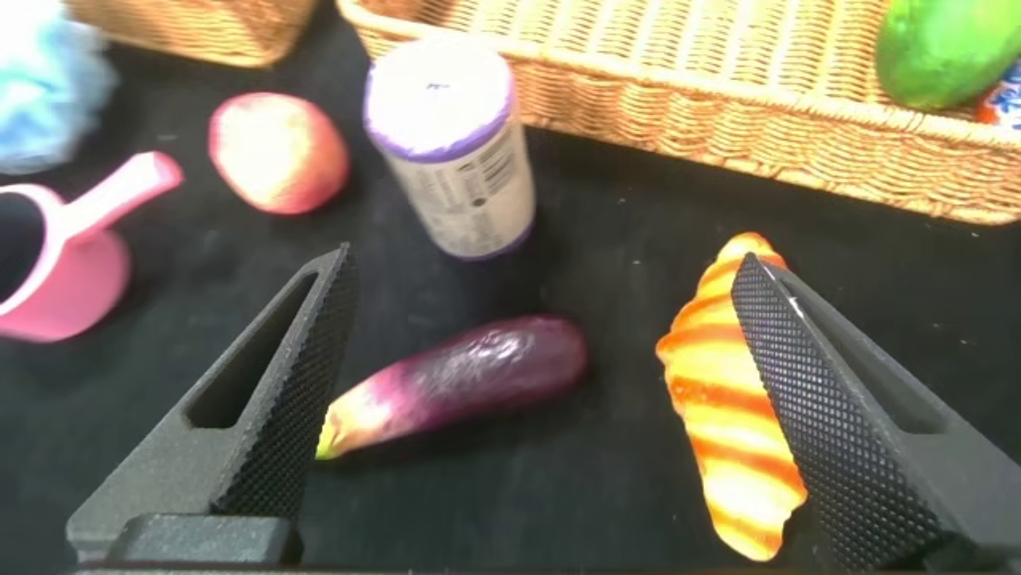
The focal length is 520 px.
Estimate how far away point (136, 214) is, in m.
0.359
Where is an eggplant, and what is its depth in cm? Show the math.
Pixel: (455, 380)
Endpoints: (436, 347), (456, 421)
Size in the image = sqrt((456 - 436)^2 + (421 - 347)^2) = 77 px
Actual size ≈ 3.8 cm
Distance = focal length * actual size / size in the image = 520 * 3.8 / 77 = 25.7 cm
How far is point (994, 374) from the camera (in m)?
0.250
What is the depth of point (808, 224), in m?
0.290
